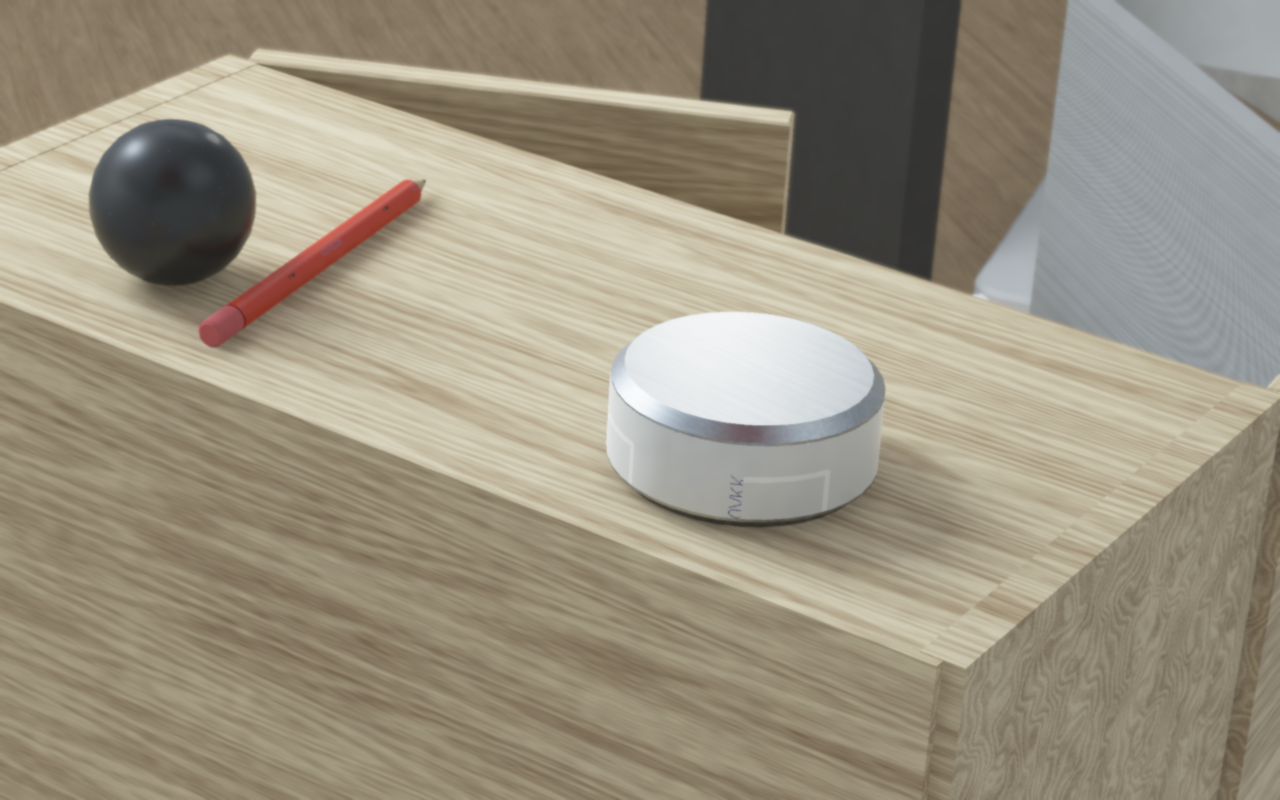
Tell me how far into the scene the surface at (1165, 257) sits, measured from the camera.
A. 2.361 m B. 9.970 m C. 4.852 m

A.

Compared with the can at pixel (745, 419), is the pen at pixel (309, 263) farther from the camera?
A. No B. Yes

B.

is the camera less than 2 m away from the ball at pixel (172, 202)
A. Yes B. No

A.

